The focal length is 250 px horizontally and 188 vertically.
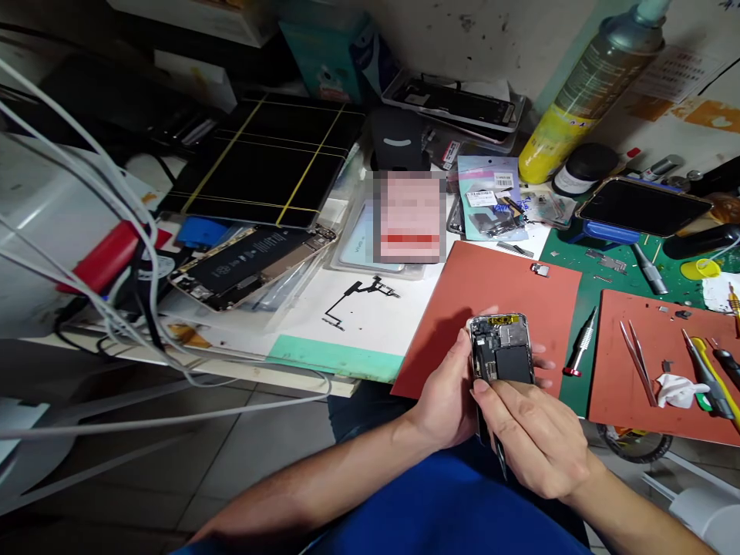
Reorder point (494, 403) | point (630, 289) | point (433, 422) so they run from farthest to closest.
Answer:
point (630, 289) → point (433, 422) → point (494, 403)

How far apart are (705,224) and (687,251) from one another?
5.6cm

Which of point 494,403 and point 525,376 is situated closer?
point 494,403

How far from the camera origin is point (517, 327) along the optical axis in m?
0.233

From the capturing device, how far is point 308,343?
316 mm

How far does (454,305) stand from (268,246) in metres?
0.227

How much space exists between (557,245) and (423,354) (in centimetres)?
27.3

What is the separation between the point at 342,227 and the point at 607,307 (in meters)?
0.378

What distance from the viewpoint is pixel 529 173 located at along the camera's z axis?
0.321 metres

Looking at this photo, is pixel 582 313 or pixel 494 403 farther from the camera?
pixel 582 313

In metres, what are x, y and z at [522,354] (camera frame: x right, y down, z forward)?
(0.161, 0.112, 0.230)

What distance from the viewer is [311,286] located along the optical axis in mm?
335

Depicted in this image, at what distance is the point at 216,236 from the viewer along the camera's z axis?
0.340 meters

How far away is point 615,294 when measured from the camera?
0.253 meters

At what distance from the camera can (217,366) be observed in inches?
14.61

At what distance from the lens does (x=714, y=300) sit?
0.220 meters

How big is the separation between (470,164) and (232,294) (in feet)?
1.192

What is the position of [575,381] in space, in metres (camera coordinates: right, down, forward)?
(0.245, 0.172, 0.238)

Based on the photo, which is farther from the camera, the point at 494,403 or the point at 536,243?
the point at 536,243

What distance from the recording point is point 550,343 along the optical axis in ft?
0.821

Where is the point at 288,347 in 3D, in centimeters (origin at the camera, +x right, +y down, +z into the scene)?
(-8.3, 10.4, 31.9)

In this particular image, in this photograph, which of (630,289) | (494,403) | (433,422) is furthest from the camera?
(630,289)

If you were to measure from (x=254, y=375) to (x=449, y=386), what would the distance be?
0.247 metres
